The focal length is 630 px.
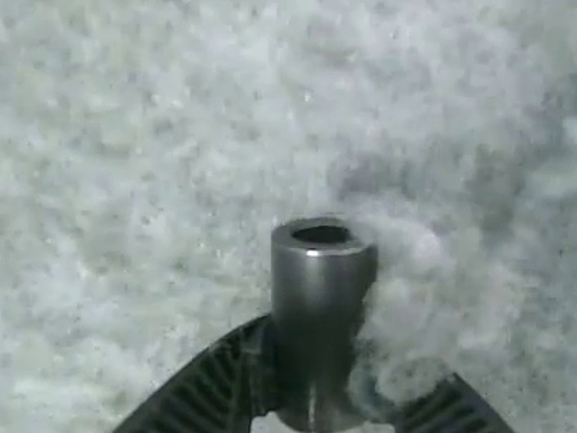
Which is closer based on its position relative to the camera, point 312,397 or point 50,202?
point 312,397

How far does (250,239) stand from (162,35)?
0.04 metres

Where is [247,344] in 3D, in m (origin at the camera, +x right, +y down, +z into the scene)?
(-0.007, 0.023, 0.115)

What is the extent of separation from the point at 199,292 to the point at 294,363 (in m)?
0.03

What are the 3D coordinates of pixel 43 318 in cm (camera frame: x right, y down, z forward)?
(-5.0, 2.1, 13.6)

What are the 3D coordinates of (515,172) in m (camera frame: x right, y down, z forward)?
(0.047, -0.009, 0.127)

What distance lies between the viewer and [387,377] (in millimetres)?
104

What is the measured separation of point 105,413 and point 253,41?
3.23 inches

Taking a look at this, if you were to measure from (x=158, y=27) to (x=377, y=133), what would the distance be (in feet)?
0.16

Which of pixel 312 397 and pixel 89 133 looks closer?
pixel 312 397

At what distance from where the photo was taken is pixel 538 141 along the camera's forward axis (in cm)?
12.6

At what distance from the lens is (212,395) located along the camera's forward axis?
0.348 ft

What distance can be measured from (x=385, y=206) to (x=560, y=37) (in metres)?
0.05

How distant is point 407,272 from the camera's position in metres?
0.11

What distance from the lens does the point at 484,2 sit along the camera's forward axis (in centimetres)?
12.6

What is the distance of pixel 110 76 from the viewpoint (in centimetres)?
13.3

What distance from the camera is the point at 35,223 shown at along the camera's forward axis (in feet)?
0.45

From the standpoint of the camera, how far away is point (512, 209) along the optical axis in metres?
0.13

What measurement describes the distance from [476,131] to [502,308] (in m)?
0.04

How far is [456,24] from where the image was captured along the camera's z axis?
127 mm

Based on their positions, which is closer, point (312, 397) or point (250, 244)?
point (312, 397)
